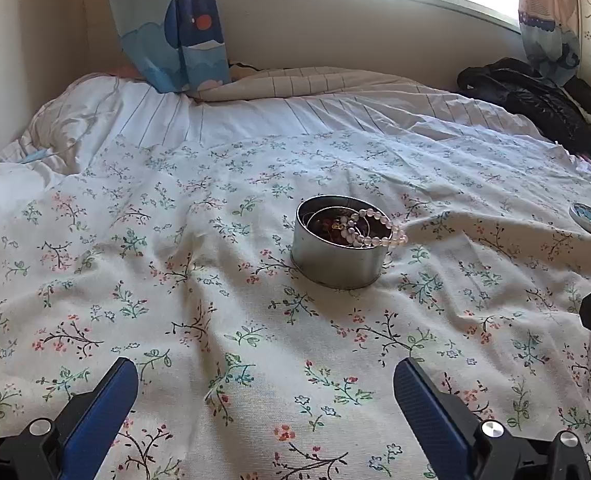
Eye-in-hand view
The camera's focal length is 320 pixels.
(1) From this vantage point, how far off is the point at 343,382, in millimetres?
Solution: 208 mm, roughly.
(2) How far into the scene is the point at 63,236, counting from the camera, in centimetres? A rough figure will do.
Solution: 32 cm or so.
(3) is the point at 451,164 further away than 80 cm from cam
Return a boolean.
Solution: false
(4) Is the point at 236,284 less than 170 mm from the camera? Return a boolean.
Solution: false
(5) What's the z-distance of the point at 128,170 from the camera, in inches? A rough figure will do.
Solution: Somewhere near 22 in.
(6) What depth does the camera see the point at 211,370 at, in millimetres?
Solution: Close to 211 mm.
